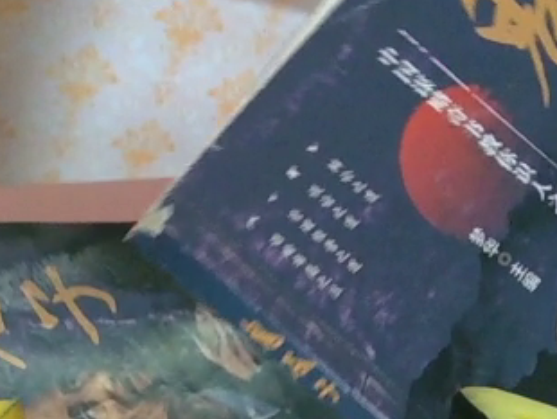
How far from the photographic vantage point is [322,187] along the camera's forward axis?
0.559 ft

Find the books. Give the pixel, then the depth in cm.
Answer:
[31,362], 22.9 cm

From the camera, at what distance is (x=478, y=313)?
0.177 m

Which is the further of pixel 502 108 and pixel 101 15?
pixel 101 15

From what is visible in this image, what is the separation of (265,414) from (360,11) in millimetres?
151

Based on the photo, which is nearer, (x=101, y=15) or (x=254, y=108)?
(x=254, y=108)

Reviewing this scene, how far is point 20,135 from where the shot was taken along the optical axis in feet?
1.808

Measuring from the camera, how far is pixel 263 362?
0.278 m

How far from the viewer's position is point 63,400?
0.226 m

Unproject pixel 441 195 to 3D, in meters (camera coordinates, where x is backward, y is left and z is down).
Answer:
(-0.178, -0.040, -0.004)

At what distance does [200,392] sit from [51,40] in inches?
13.58

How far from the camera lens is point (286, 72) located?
17.2 centimetres

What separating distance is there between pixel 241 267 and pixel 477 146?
0.068 meters

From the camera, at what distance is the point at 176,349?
0.263 m

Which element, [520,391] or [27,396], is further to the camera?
[27,396]

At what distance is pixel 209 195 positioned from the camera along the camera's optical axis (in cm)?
16.3

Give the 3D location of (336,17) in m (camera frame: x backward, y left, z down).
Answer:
(-0.177, -0.015, -0.049)
